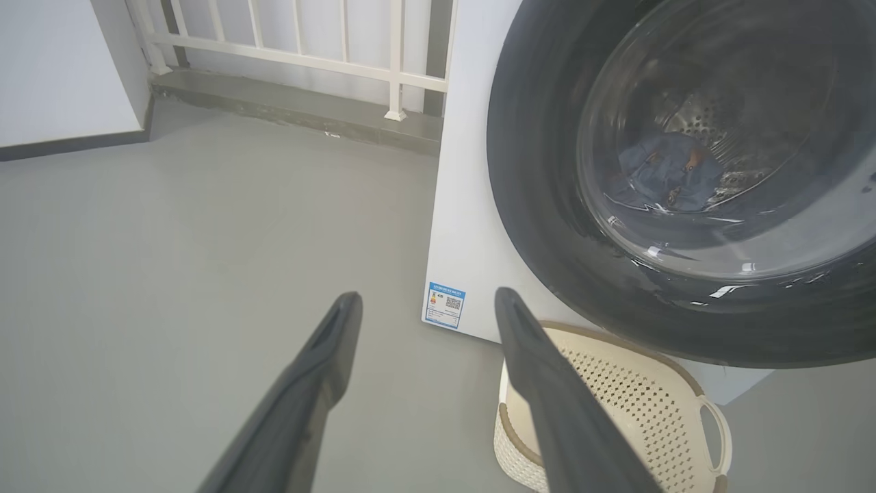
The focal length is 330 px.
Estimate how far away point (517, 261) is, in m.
0.486
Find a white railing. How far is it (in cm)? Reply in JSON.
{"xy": [396, 53], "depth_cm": 99.0}
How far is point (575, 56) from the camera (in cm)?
31.3
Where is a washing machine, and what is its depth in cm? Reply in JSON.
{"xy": [465, 206], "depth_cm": 45.6}
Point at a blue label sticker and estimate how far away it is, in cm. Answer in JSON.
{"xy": [444, 304], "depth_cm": 58.0}
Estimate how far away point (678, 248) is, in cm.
42.4
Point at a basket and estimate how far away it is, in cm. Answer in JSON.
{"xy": [616, 404], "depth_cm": 53.0}
